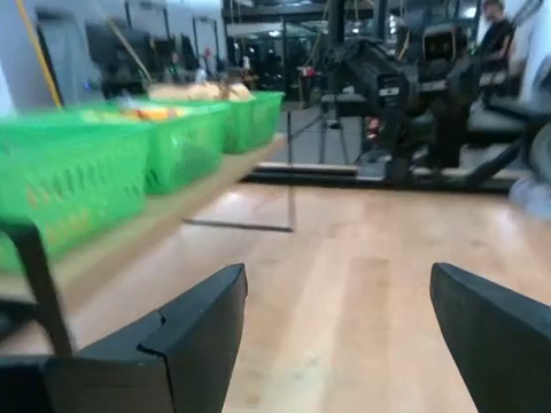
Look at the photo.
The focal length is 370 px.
> Give the lateral move that would center the gripper on the basket at (x=54, y=177).
Left by 5.0 inches.
> Where is the basket at (x=54, y=177) vertically relative to where my hand is pointing, in the wrist camera image?
Up by 0.5 inches.
> Forward gap along the gripper's pointing direction between gripper tips and the basket at (x=54, y=177)?
Approximately 2.6 inches.
